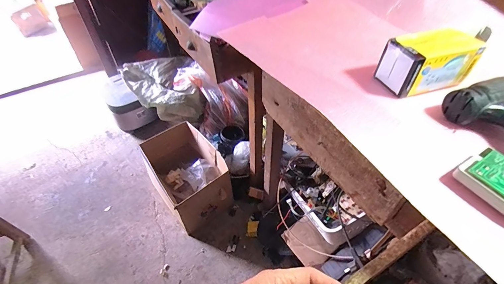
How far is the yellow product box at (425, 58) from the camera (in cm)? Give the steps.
Endpoints: (374, 71), (485, 49)
Actual span ≈ 17.2 cm
Apparent span = √((485 − 374)² + (71 − 49)²) = 113 px
Focal length ≈ 270 px
Distance from the camera = focal length × actual span ÷ apparent span = 270 × 17.2 ÷ 113 = 41.1 cm
